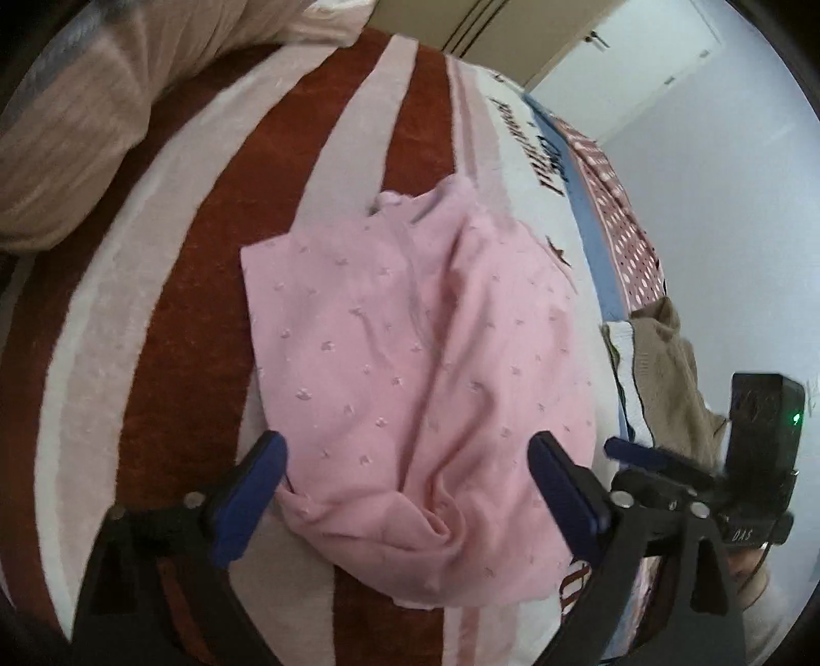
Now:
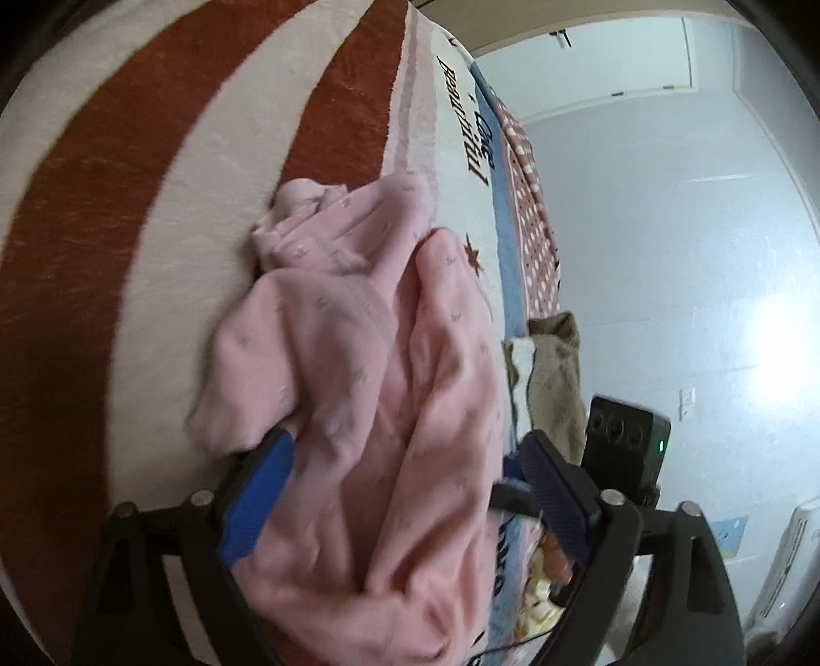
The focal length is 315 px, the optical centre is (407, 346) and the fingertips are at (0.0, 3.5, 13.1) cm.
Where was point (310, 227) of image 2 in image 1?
[388, 214]
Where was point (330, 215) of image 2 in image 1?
[403, 210]
